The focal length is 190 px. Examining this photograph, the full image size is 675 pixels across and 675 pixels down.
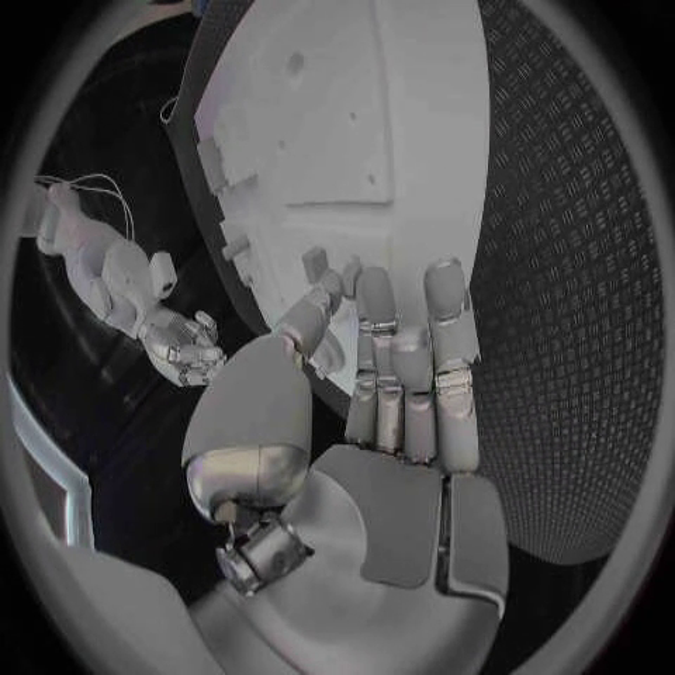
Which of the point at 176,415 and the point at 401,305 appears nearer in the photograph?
the point at 401,305

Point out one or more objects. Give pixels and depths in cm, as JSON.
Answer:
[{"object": "board", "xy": [352, 127], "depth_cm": 7.9}]

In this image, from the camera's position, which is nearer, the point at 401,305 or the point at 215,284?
the point at 401,305

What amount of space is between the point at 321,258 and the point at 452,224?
3.75 inches

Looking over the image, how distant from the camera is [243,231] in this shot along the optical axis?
223 millimetres

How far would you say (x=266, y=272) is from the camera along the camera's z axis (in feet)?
0.791

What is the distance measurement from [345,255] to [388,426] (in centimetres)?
9.7

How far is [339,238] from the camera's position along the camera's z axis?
0.129m

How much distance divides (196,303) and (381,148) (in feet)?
4.290

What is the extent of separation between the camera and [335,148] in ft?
0.303

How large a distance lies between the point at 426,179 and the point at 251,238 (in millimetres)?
217

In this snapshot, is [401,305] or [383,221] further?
[401,305]

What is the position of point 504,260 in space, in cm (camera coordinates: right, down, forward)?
(8.6, -3.2, 7.5)

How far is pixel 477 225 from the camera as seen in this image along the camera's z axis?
0.076m

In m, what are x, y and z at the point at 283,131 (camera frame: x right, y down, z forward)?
(-0.042, -0.122, 0.107)

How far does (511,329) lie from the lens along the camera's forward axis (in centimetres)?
8.7

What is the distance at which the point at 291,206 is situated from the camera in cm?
15.5

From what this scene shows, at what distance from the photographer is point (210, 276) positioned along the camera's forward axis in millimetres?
1032
